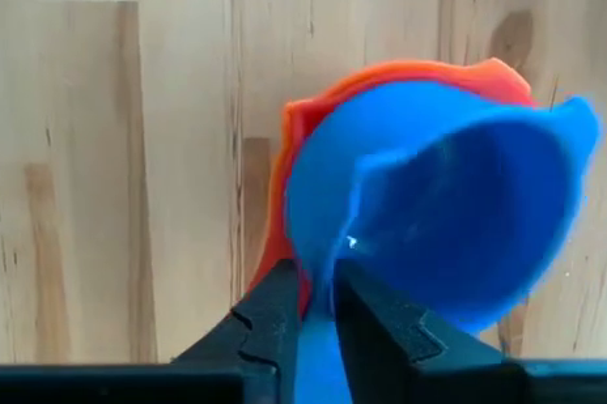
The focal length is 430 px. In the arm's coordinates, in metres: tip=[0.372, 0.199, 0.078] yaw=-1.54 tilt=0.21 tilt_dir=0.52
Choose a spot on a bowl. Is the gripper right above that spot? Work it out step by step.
Bowl: pixel (319, 286)
Spot straight below the gripper: (319, 274)
Gap right in the picture ≈ 0.000 m
Gap up in the picture ≈ 0.001 m
Picture right, in the arm's axes = (cos(yaw), sin(yaw)) = (cos(-1.54), sin(-1.54)) = (0.031, -1.000)
Picture up, in the arm's axes = (-sin(yaw), cos(yaw)) = (1.000, 0.031)
Move = gap right × picture right + gap up × picture up = 0.000 × (0.031, -1.000) + 0.001 × (1.000, 0.031) = (0.001, 0.000) m
Goal = tip + move = (0.372, 0.199) + (0.001, 0.000) = (0.373, 0.199) m
Distance to move = √(0.001² + 0.000²) = 0.001 m
Lined up (within 0.02 m)? 0.001 < 0.02, so yes
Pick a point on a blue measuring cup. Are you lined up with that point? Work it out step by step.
Blue measuring cup: pixel (441, 215)
Spot straight below the gripper: (319, 274)
Gap right in the picture ≈ 0.040 m
Gap up in the picture ≈ 0.009 m
Picture right, in the arm's axes = (cos(yaw), sin(yaw)) = (cos(-1.54), sin(-1.54)) = (0.031, -1.000)
Picture up, in the arm's axes = (-sin(yaw), cos(yaw)) = (1.000, 0.031)
Move = gap right × picture right + gap up × picture up = 0.040 × (0.031, -1.000) + 0.009 × (1.000, 0.031) = (0.010, -0.040) m
Goal = tip + move = (0.372, 0.199) + (0.010, -0.040) = (0.382, 0.159) m
Distance to move = √(0.010² + (-0.040)²) = 0.041 m
Lined up (within 0.02 m)? 0.041 ≥ 0.02, so no
